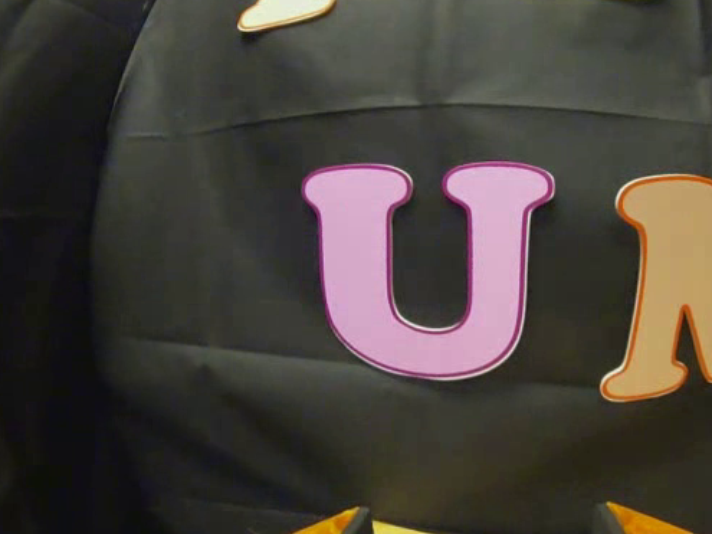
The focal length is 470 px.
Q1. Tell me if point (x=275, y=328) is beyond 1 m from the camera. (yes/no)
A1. No.

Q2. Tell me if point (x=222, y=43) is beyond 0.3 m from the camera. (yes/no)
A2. Yes.

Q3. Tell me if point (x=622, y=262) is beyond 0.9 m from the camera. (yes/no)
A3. No.

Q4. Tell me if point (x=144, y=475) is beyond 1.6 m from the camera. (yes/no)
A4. No.

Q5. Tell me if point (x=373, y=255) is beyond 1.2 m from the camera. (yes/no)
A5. No.

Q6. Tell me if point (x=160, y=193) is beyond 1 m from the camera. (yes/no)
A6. No.

